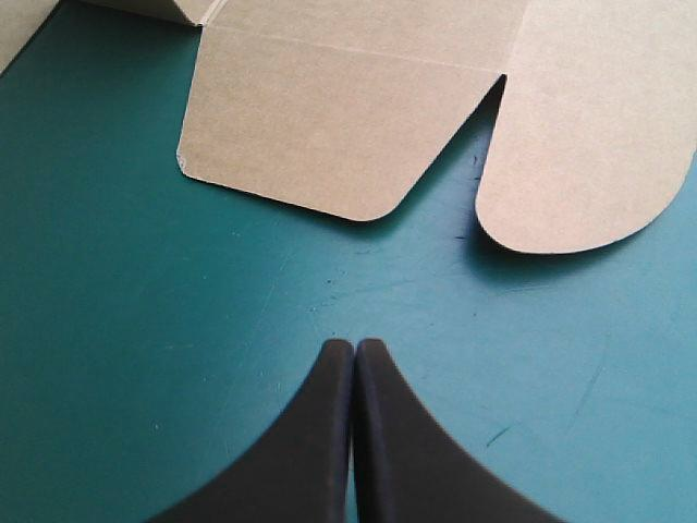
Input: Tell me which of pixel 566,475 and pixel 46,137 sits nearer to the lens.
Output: pixel 566,475
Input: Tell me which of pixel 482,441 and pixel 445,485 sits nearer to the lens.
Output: pixel 445,485
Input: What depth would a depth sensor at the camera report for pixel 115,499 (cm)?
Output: 21.6
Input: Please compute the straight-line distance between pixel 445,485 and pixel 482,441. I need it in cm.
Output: 16.2
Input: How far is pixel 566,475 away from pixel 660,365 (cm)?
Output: 6.0
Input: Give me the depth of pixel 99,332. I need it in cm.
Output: 24.8
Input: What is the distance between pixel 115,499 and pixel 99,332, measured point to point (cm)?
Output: 7.2
